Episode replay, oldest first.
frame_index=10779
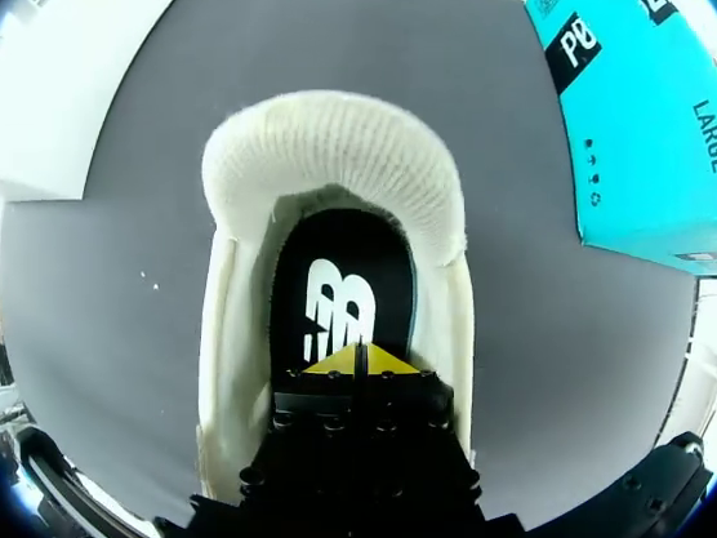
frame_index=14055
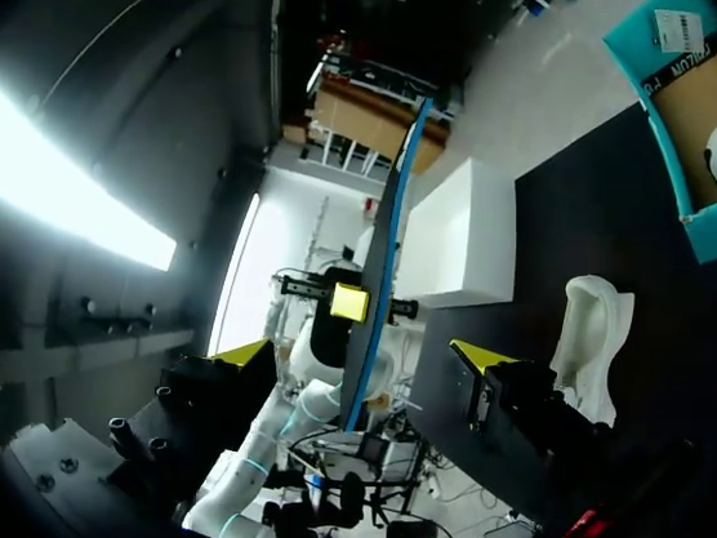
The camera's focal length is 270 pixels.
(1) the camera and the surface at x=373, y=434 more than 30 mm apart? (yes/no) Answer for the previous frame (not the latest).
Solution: yes
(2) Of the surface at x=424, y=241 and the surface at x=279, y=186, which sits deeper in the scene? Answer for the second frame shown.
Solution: the surface at x=279, y=186
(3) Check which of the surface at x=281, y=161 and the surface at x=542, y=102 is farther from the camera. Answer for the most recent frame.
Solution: the surface at x=281, y=161
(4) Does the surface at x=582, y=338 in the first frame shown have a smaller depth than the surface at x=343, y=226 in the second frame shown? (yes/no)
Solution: yes
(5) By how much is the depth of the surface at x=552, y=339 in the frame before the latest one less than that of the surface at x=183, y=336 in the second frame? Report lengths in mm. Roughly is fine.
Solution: 3786 mm
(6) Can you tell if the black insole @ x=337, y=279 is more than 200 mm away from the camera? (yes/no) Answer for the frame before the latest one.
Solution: no
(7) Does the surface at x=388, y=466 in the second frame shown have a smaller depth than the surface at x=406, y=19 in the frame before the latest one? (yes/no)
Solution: no
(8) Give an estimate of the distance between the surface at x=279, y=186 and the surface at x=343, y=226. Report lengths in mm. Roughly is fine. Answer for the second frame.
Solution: around 1487 mm
